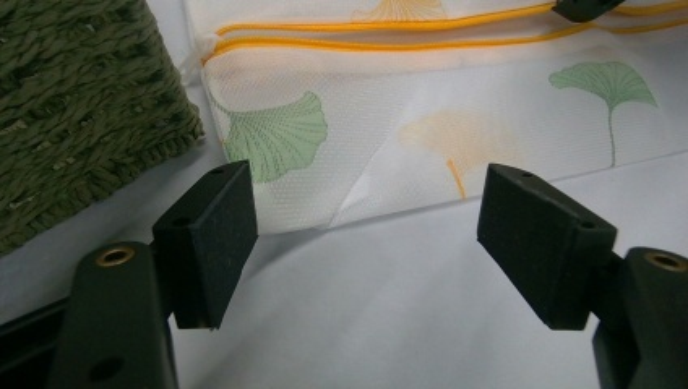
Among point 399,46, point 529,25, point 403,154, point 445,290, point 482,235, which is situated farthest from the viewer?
point 529,25

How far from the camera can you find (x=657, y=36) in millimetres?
213

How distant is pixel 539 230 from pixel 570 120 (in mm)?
121

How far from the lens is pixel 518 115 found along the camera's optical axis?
0.551ft

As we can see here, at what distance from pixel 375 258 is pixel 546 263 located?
61mm

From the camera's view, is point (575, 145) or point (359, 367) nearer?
point (359, 367)

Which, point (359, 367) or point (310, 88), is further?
point (310, 88)

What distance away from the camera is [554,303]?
0.08 metres

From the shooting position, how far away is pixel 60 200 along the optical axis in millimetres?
107

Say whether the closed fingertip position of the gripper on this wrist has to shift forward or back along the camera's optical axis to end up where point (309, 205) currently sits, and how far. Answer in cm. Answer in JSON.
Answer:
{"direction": "forward", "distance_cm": 2.1}

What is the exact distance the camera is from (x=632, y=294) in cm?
6.2

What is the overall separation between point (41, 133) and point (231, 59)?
85 mm

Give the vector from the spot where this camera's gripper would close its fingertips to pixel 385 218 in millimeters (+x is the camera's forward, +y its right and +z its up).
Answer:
(24, 6, -7)

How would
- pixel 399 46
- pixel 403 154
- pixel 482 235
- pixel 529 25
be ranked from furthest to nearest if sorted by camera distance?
pixel 529 25
pixel 399 46
pixel 403 154
pixel 482 235

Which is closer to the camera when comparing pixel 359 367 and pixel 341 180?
pixel 359 367

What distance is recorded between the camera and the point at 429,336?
0.392 feet

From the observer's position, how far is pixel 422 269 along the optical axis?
0.13 m

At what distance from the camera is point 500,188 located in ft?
0.31

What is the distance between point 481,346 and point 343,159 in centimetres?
8.5

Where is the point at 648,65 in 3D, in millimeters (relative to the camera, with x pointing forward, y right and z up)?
(198, 173, 73)

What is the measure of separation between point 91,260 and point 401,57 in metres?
0.15

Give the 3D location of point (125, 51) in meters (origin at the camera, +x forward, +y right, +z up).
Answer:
(0.087, -0.055, 0.036)

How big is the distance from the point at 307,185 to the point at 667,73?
217 millimetres

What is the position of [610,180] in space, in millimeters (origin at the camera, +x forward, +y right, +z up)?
(161, 123, 6)

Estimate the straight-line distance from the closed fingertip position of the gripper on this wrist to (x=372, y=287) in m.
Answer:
0.03

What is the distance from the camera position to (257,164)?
0.449ft

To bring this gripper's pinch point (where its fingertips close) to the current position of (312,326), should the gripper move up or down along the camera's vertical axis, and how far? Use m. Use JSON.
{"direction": "down", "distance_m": 0.041}
